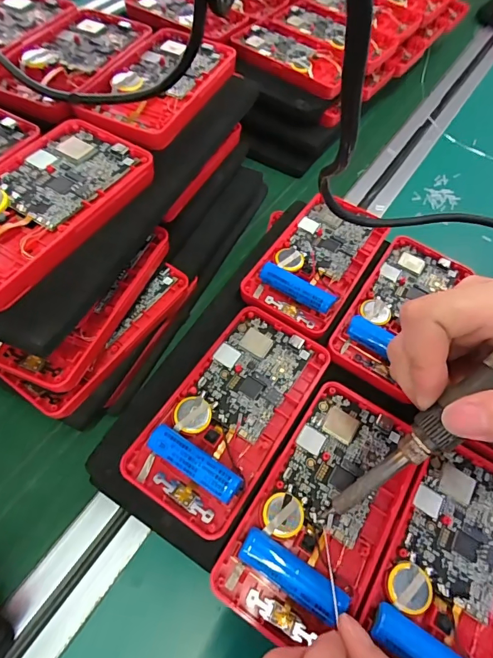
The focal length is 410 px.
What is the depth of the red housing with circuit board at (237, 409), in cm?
22.1
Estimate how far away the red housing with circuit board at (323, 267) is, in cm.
27.8
